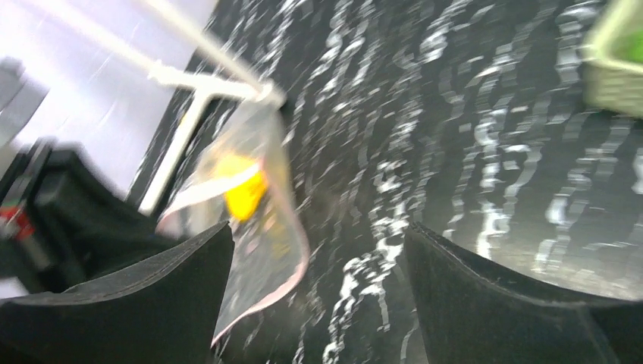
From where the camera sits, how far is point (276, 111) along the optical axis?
1.822 feet

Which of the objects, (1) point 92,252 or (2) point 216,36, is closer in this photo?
(1) point 92,252

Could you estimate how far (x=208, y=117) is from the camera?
654mm

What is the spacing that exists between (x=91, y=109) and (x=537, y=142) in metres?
0.785

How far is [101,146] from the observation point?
0.705 metres

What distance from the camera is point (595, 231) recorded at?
0.303 meters

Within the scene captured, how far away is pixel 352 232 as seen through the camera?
425 mm

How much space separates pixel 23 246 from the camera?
177mm

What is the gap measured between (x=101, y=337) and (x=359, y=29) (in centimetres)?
55.1

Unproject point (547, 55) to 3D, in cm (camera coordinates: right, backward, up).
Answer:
(25.8, -37.1, 14.8)

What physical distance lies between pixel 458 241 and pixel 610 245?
13.0 cm

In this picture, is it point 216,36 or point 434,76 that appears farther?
point 216,36

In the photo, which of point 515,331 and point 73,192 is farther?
point 73,192

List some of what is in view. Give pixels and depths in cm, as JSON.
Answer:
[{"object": "bag", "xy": [261, 228], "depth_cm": 45.5}]

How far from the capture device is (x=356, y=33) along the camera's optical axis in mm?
526

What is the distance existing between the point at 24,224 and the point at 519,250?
1.286ft

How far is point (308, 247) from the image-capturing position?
0.451 m

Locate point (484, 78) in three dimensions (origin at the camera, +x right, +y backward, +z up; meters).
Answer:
(0.199, -0.399, 0.131)
